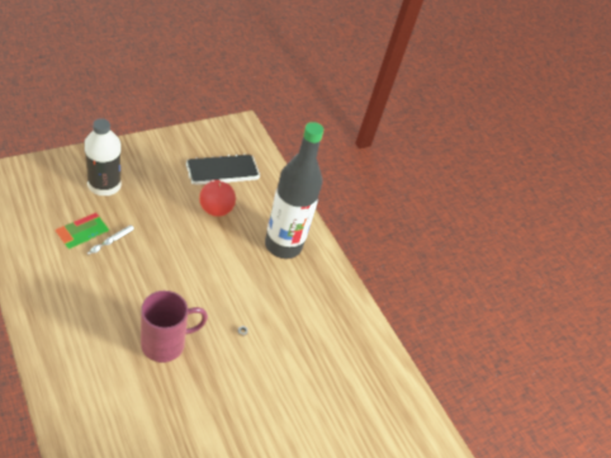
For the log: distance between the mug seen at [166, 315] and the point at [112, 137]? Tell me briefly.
Straight line: 0.35 m.
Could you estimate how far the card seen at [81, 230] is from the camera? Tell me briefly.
1.26 m.
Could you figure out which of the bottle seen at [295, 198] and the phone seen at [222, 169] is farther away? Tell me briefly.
Looks like the phone.
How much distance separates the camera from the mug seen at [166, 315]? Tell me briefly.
That's 1.14 m.
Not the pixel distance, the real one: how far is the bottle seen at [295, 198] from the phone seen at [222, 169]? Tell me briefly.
0.30 m
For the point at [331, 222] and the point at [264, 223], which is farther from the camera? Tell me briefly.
That would be the point at [331, 222].
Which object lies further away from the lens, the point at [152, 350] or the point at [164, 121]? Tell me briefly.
The point at [164, 121] is farther.
